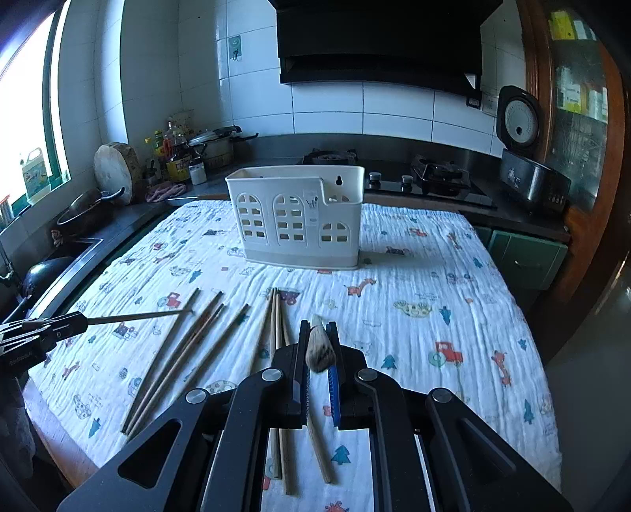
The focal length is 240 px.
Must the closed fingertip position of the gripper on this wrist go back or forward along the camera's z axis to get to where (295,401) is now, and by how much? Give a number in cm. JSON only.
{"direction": "back", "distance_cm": 5.7}

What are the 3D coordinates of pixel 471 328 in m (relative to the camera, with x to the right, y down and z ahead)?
(0.200, 0.077, 0.257)

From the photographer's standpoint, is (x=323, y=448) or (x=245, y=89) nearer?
(x=323, y=448)

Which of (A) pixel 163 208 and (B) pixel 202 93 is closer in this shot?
(A) pixel 163 208

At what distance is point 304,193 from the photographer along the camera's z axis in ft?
0.993

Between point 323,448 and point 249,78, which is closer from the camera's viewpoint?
point 323,448

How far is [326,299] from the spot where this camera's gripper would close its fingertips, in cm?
18.7

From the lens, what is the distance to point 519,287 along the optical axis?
26.12 inches

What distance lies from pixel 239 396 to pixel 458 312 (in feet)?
0.999

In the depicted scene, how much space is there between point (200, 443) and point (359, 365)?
66 mm

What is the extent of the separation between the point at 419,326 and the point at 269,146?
112.4 cm

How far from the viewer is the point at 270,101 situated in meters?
0.966

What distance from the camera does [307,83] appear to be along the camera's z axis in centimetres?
88.5

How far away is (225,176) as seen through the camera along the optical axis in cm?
91.6

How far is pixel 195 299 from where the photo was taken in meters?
0.325

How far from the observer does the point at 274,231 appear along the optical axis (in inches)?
13.85

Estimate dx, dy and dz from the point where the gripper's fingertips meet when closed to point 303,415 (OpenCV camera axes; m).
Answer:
(-0.005, 0.012, -0.060)

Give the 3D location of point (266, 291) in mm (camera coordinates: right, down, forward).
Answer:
(-67, 32, 333)

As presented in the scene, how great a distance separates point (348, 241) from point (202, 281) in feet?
0.772

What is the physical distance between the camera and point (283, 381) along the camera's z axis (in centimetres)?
7.8

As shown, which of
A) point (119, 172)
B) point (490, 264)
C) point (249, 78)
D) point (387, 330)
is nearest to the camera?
point (387, 330)

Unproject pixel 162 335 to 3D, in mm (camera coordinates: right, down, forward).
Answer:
(-205, 91, 270)

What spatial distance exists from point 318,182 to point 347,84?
93.1cm

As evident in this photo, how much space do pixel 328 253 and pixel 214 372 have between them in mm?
226

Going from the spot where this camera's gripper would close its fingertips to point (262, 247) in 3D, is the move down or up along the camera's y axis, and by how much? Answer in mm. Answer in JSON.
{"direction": "up", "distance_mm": 70}

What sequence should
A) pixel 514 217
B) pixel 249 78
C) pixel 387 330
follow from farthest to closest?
pixel 249 78 → pixel 514 217 → pixel 387 330

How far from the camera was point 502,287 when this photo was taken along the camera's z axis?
12.44 inches
